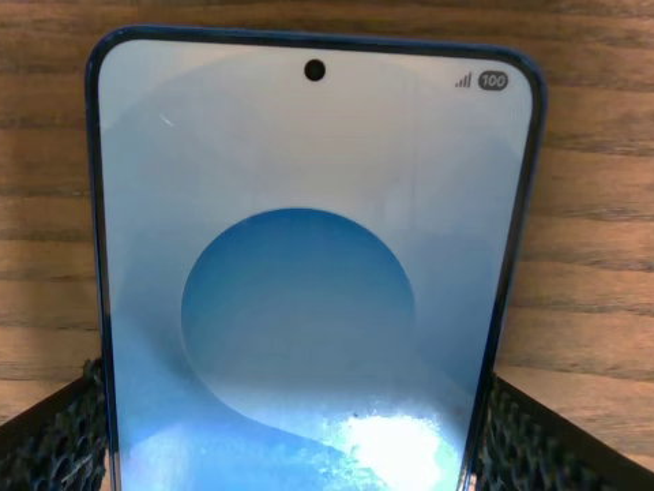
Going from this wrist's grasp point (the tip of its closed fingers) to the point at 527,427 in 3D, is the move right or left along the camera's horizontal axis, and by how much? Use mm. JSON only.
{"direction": "right", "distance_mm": 43}

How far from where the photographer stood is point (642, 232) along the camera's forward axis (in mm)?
90

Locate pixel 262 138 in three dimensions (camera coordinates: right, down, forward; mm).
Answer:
(-11, -17, 71)

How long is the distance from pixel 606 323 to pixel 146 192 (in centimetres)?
9.4

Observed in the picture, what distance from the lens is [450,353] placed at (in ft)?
0.279

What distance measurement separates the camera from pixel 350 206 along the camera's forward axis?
2.96 inches

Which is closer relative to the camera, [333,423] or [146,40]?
[146,40]

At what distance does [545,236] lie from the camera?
0.289ft

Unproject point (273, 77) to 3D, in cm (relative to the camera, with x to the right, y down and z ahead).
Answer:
(-0.8, -2.6, 6.8)

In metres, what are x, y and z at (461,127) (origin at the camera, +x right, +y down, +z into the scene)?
(0.021, -0.019, 0.072)

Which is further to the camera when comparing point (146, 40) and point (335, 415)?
point (335, 415)

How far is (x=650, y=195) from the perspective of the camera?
0.087 m

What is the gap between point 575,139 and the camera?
0.083 m

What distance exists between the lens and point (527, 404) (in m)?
0.082

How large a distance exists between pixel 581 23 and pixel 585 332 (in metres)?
0.059

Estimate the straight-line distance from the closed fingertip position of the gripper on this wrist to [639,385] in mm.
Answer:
75

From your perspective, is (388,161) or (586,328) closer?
(388,161)

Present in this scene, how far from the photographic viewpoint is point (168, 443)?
8.8cm

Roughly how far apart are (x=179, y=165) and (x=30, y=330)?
0.051 metres

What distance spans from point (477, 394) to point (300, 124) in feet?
0.202

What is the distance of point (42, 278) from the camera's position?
0.084 m

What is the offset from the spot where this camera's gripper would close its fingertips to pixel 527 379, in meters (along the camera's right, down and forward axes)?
(0.051, -0.005, 0.002)
